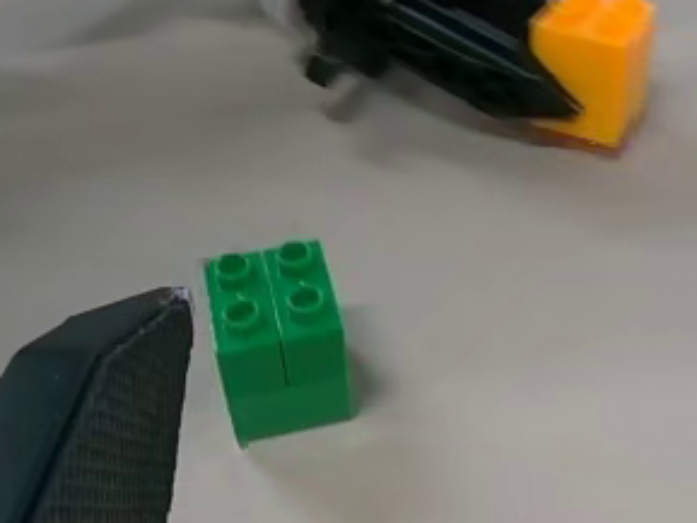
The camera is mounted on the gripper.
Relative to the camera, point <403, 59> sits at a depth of 0.311 m.
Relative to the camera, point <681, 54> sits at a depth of 0.353 m.
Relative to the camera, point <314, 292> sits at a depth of 0.223 m.
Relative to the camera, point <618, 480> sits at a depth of 0.230 m.
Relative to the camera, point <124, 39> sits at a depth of 0.380 m.
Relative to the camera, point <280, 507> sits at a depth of 0.233 m.
